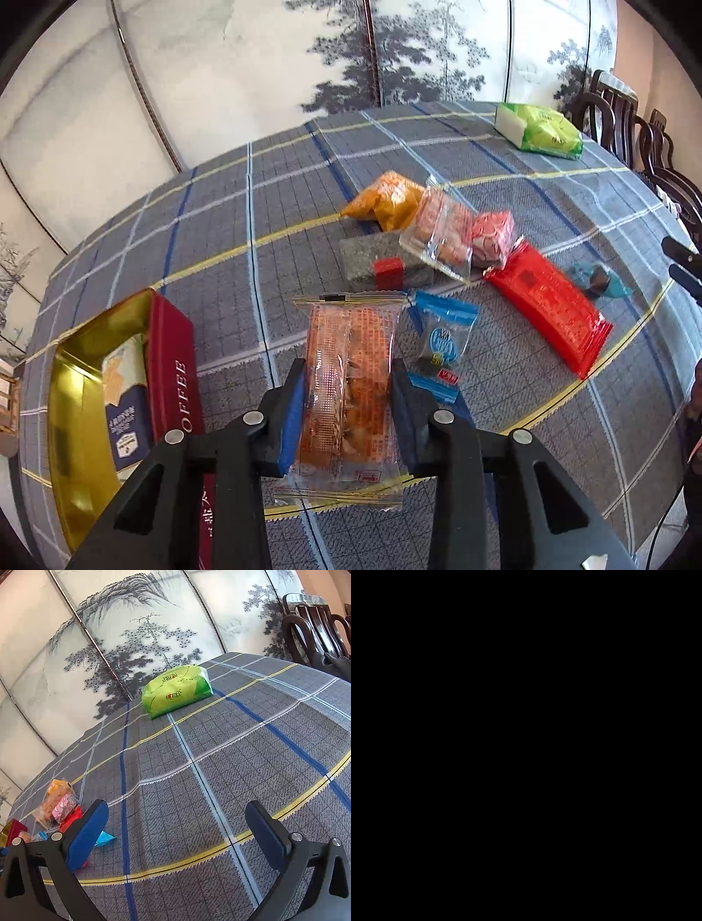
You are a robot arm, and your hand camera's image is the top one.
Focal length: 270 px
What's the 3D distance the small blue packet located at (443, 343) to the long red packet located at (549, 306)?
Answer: ~9.2 cm
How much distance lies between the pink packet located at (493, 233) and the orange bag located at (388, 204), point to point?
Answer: ~8.5 cm
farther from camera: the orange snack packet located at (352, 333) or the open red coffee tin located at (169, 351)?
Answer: the open red coffee tin
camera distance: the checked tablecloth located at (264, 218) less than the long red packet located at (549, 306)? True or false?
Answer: false
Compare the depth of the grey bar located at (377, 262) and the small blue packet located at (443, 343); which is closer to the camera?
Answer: the small blue packet
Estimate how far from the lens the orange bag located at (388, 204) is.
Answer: ~20.6 cm
